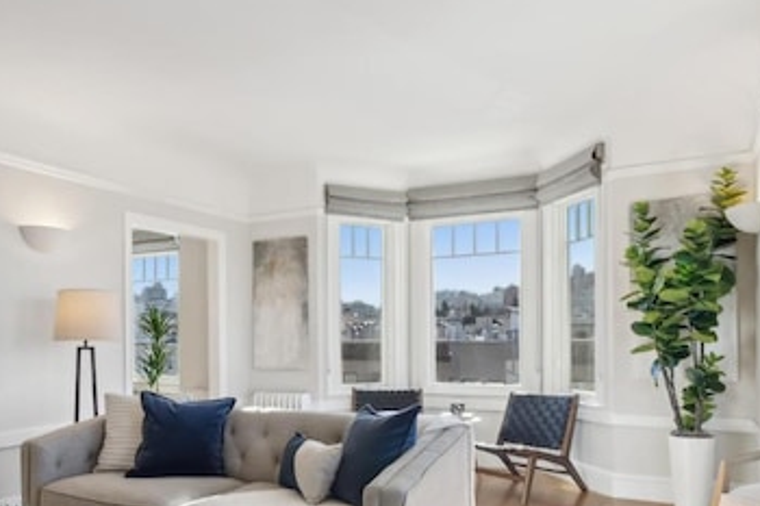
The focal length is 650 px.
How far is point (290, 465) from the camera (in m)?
3.045
